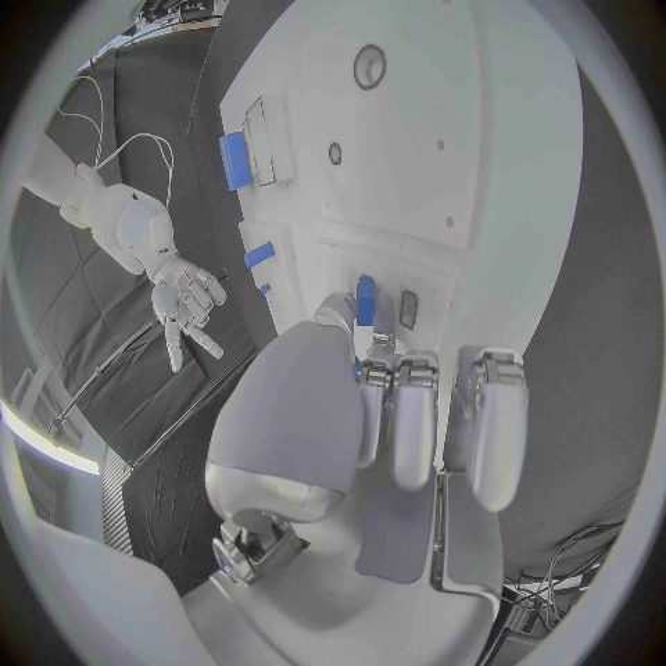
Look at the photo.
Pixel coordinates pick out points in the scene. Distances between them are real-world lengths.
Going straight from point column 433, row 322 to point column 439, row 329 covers 5 mm.
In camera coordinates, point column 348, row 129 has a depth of 90 mm.
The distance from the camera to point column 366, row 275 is 135 mm.
